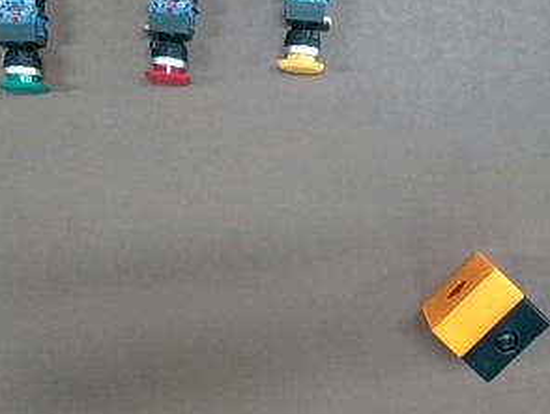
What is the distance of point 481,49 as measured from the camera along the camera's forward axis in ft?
2.003

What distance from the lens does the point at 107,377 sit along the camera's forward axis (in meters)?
0.671

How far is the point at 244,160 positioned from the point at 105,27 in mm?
161

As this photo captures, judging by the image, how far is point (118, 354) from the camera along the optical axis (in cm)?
66.8

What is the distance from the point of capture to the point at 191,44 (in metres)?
0.629

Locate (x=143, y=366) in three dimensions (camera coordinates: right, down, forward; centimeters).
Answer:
(-12.1, 14.7, 66.7)

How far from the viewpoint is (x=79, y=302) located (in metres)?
0.664

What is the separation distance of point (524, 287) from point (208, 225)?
0.941ft

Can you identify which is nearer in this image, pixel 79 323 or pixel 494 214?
pixel 494 214

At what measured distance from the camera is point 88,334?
0.667 m

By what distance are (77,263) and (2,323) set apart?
9.2 centimetres

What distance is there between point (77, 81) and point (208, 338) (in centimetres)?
25.2

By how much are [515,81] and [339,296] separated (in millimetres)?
240

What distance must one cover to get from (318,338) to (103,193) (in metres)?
0.231

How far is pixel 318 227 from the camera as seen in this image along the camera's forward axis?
2.099 feet

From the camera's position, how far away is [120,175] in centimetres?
64.7

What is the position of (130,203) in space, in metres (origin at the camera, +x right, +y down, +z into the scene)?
(-0.127, -0.002, 0.649)

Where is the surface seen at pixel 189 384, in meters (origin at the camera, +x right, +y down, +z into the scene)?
(-0.078, 0.165, 0.667)

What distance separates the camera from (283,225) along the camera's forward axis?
642 millimetres
